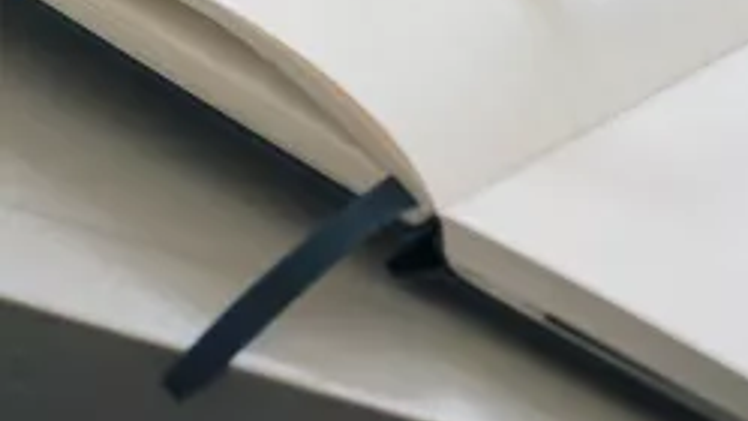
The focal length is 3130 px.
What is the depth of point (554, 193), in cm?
44.7
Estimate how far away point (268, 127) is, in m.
0.460
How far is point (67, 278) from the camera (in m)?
0.458
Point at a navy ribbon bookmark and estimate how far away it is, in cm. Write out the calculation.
Pixel: (286, 287)
Edge pixels: (166, 389), (401, 184)
Span in pixels = sqrt((401 - 166)^2 + (389 - 184)^2) = 312 px
Physical span: about 4.4 cm
Depth = focal length * physical span / span in pixels = 3130 * 4.4 / 312 = 44.1 cm
